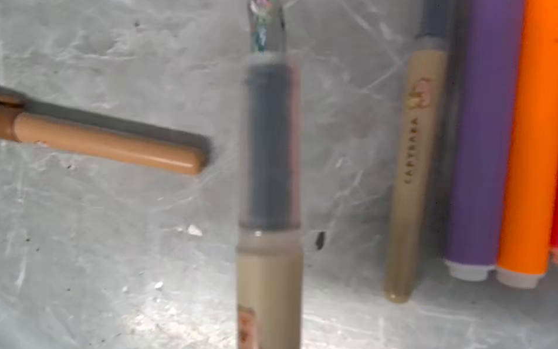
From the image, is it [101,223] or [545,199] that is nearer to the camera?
[545,199]

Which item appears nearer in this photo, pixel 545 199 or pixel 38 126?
pixel 545 199

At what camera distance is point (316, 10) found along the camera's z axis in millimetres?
145

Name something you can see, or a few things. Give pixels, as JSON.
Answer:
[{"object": "beige pen", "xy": [270, 233]}]

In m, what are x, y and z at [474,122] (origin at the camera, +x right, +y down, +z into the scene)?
(0.059, -0.014, 0.125)

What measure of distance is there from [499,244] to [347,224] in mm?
48

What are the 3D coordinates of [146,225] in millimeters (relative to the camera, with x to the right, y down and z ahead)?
(-55, 20, 162)

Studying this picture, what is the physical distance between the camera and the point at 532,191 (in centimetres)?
12.1

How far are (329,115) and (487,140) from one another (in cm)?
5.1

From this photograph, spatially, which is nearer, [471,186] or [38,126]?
[471,186]

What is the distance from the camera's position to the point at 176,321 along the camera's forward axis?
16.2cm

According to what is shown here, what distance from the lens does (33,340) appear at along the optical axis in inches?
6.92

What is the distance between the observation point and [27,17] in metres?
0.166

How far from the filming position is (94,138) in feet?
0.503

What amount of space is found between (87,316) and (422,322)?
14.1cm

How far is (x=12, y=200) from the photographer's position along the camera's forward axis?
0.173m

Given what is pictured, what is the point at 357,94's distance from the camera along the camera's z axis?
144mm
